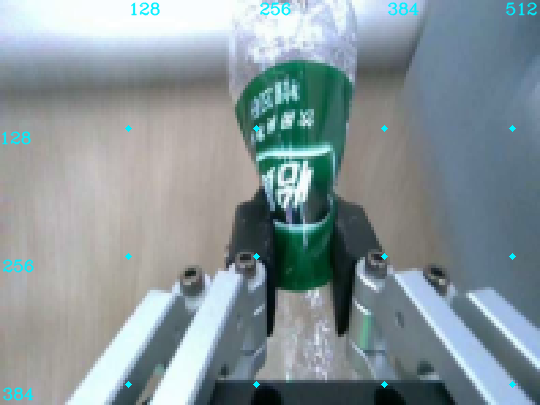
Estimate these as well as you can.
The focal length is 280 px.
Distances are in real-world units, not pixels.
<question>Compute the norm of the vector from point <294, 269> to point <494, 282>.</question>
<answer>approx. 0.222 meters</answer>
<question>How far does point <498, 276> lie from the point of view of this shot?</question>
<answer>approx. 0.225 meters</answer>
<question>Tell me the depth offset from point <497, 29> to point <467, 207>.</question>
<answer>approx. 0.036 meters</answer>
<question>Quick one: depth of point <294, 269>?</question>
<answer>approx. 0.105 meters</answer>
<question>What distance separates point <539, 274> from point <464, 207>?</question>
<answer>approx. 0.095 meters</answer>
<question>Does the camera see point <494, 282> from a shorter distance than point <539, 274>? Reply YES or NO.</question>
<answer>NO</answer>
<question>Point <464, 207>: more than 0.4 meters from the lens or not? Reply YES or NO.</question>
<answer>NO</answer>
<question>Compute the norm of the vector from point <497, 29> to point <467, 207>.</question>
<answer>approx. 0.120 meters</answer>
